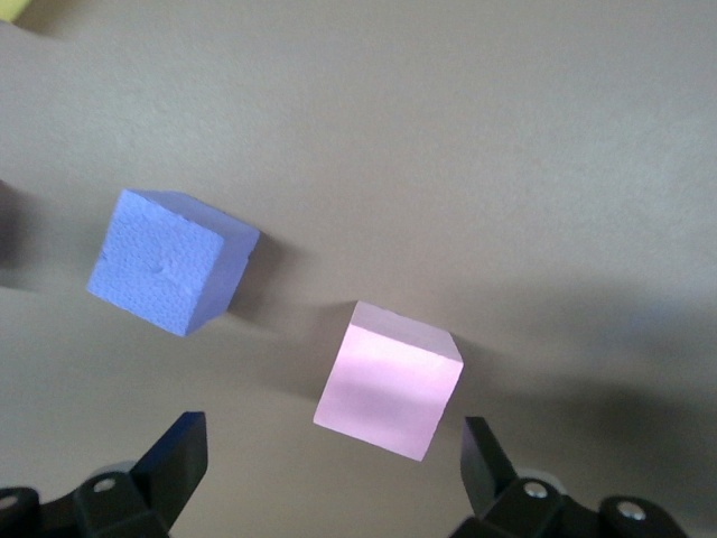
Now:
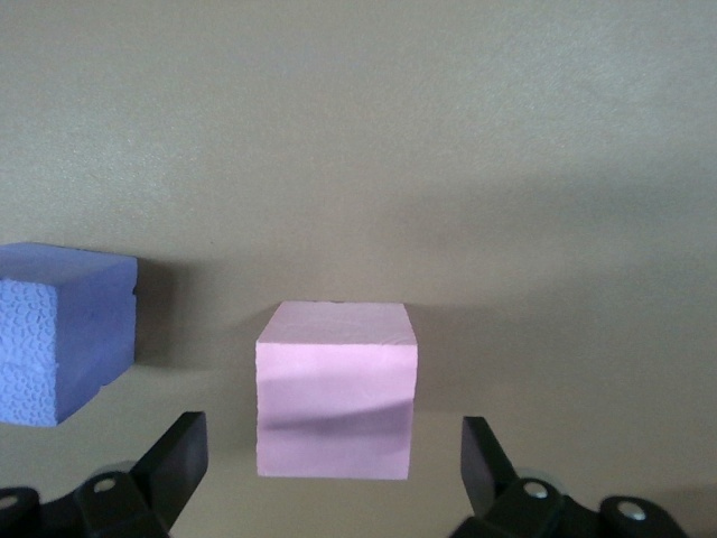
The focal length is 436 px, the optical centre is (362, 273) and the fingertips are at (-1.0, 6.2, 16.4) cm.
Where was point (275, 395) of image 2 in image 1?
[350, 365]
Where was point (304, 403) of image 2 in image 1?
[370, 379]
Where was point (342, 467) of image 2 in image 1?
[377, 436]
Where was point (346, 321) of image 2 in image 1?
[409, 330]
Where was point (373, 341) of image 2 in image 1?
[432, 350]
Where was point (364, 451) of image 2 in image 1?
[398, 428]
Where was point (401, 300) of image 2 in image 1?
[448, 329]
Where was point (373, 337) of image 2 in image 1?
[431, 348]
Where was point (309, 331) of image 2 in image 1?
[384, 328]
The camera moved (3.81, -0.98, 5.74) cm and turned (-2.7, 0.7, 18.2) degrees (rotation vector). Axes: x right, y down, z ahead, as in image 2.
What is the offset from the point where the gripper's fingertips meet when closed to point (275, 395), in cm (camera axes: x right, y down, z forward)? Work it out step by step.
Match in image 1: (350, 365)
Lens distortion: small
Without the rotation = (350, 365) rotated by (2.7, -0.7, -18.2) degrees = (371, 344)
Disparity in x = 371 - 275 = 96 px
Pixels from centre = 371 - 362 = 9 px
Depth = (focal length * move right - pixels from centre * move ahead) / disparity = (436 * 3.81 - 9 * 5.74) / 96 = (1661.16 - 51.66) / 96 = 1609.5 / 96 = 16.8 cm
Right of the camera = (x - centre x) * depth / focal length = (275 - 362) * 16.8 / 436 = -3.4 cm
Down from the camera = (y - centre y) * depth / focal length = (395 - 273) * 16.8 / 436 = 4.7 cm
From the fingertips = (right, down, depth) - fingertips = (-3.4, 4.7, 16.8) - (-1.0, 6.2, 16.4) = (-2.4, -1.5, 0.4) cm
Between the fingers? maybe
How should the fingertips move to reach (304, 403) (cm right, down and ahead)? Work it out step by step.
Match in image 1: (370, 379)
Lens distortion: small
Without the rotation = (370, 379) rotated by (2.7, -0.7, -18.2) degrees = (394, 351)
Disparity in x = 394 - 304 = 90 px
Pixels from centre = 394 - 362 = 32 px
Depth = (focal length * move right - pixels from centre * move ahead) / disparity = (436 * 3.81 - 32 * 5.74) / 90 = (1661.16 - 183.68) / 90 = 1477.48 / 90 = 16.4 cm
Right of the camera = (x - centre x) * depth / focal length = (304 - 362) * 16.4 / 436 = -2.2 cm
Down from the camera = (y - centre y) * depth / focal length = (403 - 273) * 16.4 / 436 = 4.9 cm
From the fingertips = (right, down, depth) - fingertips = (-2.2, 4.9, 16.4) - (-1.0, 6.2, 16.4) = (-1.2, -1.3, 0.0) cm
Between the fingers? maybe
